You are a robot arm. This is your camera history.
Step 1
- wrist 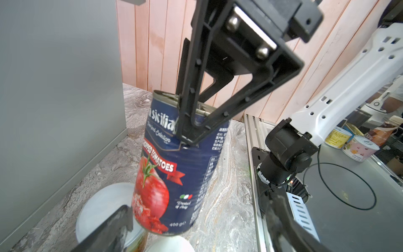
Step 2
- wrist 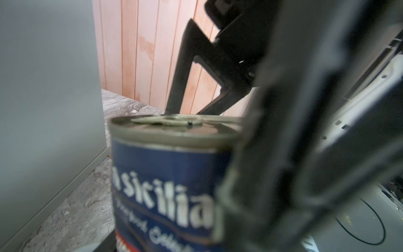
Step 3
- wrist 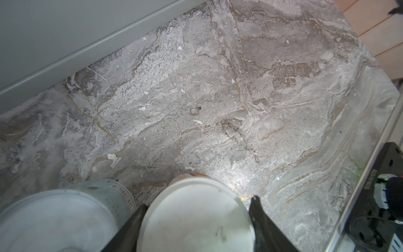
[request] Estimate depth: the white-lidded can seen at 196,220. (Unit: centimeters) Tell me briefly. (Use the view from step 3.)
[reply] Depth: 7.9 centimeters.
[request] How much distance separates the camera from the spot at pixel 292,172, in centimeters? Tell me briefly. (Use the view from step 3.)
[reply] About 20.5 centimeters.
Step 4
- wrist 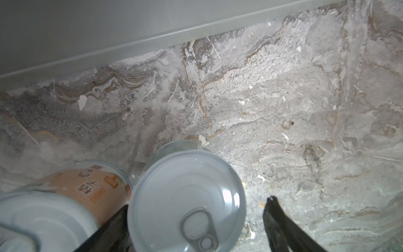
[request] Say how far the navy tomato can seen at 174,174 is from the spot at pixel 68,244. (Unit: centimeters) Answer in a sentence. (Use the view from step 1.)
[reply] That's roughly 22.5 centimeters.
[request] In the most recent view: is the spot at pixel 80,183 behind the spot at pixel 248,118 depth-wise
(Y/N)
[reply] N
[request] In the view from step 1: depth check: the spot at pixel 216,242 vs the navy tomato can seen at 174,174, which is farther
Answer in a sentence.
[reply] It would be the spot at pixel 216,242.
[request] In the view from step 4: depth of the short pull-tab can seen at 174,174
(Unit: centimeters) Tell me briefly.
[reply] Looks like 8.7 centimeters.
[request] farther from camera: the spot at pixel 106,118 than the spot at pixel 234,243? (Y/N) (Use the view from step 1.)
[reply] Y
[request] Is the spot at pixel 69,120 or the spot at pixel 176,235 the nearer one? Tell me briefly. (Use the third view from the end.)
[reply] Closer: the spot at pixel 176,235
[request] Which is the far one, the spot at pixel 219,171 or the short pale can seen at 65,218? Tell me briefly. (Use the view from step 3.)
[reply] Probably the spot at pixel 219,171.
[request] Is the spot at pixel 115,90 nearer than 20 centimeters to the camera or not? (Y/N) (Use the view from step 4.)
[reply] Y
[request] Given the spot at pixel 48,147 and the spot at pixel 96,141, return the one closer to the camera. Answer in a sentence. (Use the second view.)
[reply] That would be the spot at pixel 48,147.
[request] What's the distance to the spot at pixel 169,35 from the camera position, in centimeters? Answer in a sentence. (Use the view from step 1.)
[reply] Its depth is about 54.8 centimeters.
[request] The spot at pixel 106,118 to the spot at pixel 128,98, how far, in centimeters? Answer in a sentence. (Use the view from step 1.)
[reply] It's about 25.4 centimeters.
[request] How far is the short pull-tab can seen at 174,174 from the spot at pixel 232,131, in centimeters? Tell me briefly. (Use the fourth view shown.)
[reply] Best guess: 9.1 centimeters.
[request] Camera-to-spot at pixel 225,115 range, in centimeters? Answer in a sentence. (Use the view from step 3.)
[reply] The camera is 19.4 centimeters from the spot at pixel 225,115.
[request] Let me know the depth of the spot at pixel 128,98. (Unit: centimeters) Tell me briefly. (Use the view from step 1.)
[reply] Looks like 51.9 centimeters.
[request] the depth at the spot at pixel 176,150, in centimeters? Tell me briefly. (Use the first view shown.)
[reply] About 10.4 centimeters from the camera.
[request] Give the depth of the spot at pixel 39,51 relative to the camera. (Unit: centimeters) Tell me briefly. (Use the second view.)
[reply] Around 14.3 centimeters.
